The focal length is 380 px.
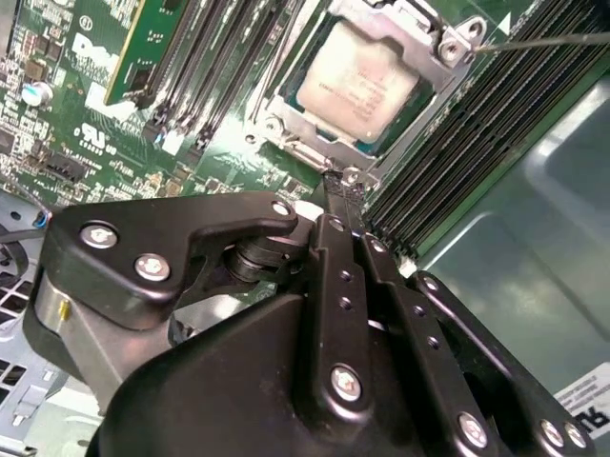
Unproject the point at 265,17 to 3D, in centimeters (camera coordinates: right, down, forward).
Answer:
(-1.6, -8.6, 15.4)

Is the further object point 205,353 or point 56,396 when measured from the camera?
point 56,396

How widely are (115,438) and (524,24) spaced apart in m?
0.196

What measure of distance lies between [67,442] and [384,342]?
17.1 centimetres

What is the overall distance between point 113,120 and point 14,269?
0.441 ft

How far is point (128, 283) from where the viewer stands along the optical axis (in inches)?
2.57

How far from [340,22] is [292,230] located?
93 mm

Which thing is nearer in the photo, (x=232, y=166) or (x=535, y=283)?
(x=535, y=283)

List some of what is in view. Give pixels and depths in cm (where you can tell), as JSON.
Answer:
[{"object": "thin wire locking lever", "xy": [543, 40]}, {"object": "cpu cover", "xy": [295, 142], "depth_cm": 17.9}]

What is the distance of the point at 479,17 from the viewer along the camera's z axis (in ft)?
0.511

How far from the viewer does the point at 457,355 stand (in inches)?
4.14

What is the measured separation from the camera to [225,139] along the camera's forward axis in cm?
18.3

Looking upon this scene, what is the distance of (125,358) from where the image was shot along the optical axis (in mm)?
65

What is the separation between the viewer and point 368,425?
0.067 metres

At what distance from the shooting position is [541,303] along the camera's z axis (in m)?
0.146

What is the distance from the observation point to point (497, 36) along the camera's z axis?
6.29 inches

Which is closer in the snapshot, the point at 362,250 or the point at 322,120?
the point at 362,250

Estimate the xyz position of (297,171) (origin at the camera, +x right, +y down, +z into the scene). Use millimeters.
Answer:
(-3, -28, 193)
